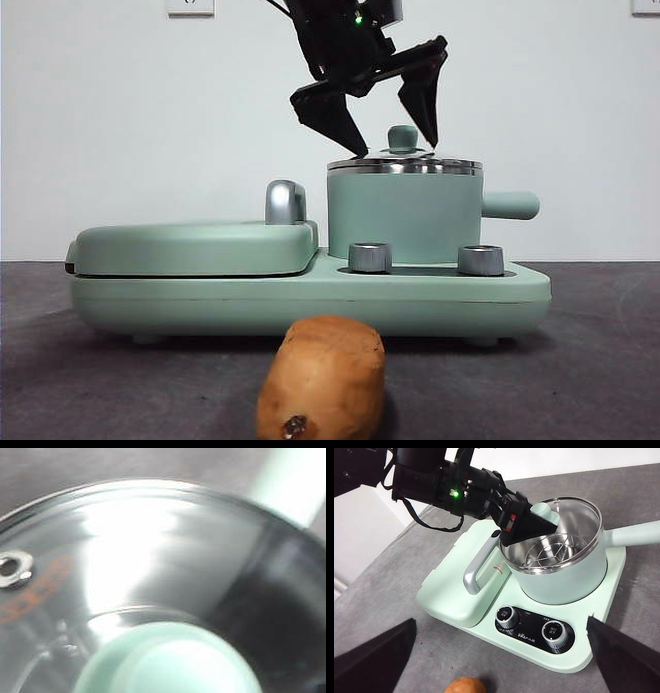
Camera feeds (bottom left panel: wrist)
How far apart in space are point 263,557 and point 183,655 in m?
0.080

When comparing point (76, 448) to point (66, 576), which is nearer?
point (66, 576)

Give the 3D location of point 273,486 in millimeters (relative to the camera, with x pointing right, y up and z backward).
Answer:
(44, 33, -205)

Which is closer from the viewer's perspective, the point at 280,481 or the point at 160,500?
the point at 160,500

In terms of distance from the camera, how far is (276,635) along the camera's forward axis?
186mm

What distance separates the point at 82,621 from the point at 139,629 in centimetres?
5.5

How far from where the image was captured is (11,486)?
0.325 m

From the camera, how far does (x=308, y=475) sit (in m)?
0.206

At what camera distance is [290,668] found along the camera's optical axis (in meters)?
0.185

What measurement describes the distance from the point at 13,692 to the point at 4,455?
209mm

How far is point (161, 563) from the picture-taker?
0.179 meters

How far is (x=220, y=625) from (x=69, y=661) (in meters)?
0.056

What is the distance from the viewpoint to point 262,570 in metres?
0.181

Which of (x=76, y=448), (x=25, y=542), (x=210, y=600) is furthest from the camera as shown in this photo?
(x=76, y=448)

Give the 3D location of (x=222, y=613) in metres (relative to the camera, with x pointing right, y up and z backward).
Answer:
(0.022, -0.016, -0.187)

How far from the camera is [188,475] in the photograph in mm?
344

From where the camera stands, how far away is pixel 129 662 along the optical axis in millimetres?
112

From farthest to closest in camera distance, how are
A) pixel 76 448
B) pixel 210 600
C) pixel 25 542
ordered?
pixel 76 448 > pixel 210 600 > pixel 25 542

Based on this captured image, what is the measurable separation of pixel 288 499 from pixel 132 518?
6.7cm

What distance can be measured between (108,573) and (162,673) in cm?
7.3

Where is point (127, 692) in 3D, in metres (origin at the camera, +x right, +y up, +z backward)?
(-0.007, -0.026, -0.106)

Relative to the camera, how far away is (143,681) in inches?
4.21

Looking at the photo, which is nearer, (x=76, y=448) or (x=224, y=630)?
(x=224, y=630)
